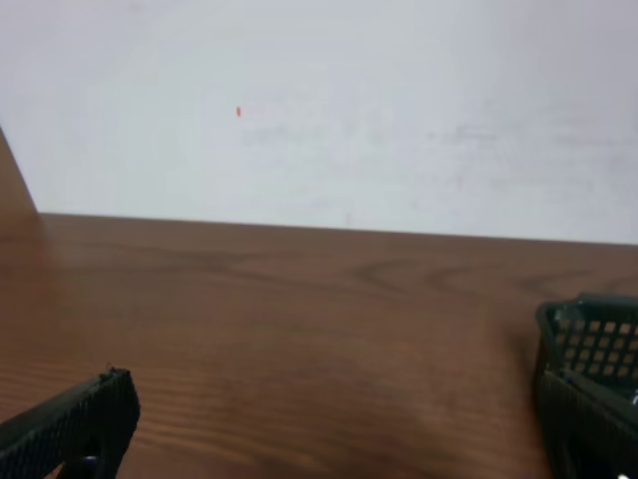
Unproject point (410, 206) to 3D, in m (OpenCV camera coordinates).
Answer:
(0.124, -0.044, 0.585)

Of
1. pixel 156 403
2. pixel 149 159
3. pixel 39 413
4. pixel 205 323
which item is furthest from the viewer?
pixel 149 159

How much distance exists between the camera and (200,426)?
1.188 feet

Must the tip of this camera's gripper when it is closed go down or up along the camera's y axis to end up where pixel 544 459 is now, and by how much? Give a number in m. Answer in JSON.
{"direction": "down", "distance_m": 0.137}

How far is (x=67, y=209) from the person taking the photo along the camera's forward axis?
670 millimetres

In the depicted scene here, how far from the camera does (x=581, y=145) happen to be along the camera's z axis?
50.7 cm

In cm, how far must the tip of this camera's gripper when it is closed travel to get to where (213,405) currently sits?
31.9

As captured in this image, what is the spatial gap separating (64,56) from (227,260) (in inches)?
12.67

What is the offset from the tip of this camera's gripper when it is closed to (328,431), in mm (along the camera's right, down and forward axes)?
(6, 125, 259)

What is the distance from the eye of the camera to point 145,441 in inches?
13.87

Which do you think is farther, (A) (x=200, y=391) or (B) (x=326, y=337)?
(B) (x=326, y=337)

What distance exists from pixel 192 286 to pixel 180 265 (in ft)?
0.167

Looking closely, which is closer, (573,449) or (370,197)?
(573,449)

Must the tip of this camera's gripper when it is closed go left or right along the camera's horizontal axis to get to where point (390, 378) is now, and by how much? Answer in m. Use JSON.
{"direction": "right", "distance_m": 0.064}

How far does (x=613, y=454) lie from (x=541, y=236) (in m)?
0.575

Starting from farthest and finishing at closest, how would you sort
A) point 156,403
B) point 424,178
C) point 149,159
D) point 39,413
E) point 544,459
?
point 149,159 > point 424,178 > point 156,403 > point 544,459 > point 39,413

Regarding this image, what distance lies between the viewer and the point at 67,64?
54.4cm

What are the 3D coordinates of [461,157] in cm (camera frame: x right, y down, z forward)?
(17.9, -10.3, 53.6)

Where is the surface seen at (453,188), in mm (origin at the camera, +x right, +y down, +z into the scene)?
(177, -67, 561)

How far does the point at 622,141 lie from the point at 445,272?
0.848 ft

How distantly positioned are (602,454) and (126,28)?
1.939 ft

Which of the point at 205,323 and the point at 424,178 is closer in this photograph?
the point at 205,323

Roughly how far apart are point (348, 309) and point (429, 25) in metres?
0.321

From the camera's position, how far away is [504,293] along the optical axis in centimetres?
49.2

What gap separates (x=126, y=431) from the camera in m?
0.099

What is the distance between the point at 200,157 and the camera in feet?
1.934

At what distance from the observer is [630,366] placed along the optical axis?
36.1 centimetres
